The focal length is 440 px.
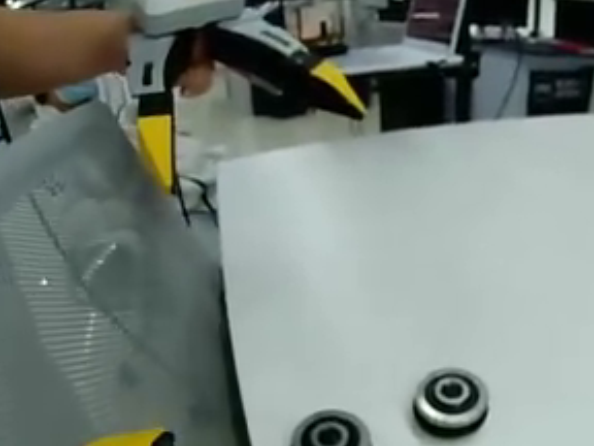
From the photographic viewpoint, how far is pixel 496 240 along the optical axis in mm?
374

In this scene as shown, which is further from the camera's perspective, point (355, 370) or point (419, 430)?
point (355, 370)

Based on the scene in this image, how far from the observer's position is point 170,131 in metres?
0.279

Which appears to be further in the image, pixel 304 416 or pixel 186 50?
pixel 186 50

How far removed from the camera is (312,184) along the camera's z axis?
1.733ft

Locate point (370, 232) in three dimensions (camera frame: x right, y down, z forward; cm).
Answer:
(7.0, 0.9, 41.7)

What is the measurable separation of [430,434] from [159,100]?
265 millimetres

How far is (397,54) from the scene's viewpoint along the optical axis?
846mm

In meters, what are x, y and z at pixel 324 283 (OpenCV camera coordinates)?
(0.022, 0.049, 0.353)

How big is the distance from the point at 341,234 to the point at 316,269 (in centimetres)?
5.9

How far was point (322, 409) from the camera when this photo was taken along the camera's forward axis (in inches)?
8.90

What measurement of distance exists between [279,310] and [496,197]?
0.281m

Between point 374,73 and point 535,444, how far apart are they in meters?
0.656

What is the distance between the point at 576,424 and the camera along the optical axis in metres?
0.194

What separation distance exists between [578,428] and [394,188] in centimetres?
34.6

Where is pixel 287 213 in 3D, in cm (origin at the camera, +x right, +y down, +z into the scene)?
(-1.0, -1.0, 47.2)

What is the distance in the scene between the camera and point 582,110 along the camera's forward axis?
1.798m

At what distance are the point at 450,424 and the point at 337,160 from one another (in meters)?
0.438

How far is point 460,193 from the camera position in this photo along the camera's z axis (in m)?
0.469

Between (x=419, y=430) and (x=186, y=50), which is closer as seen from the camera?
(x=419, y=430)

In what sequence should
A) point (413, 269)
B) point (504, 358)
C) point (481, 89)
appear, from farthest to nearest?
point (481, 89)
point (413, 269)
point (504, 358)

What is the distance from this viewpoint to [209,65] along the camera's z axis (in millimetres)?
322

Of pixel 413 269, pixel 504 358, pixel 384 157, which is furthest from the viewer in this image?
pixel 384 157
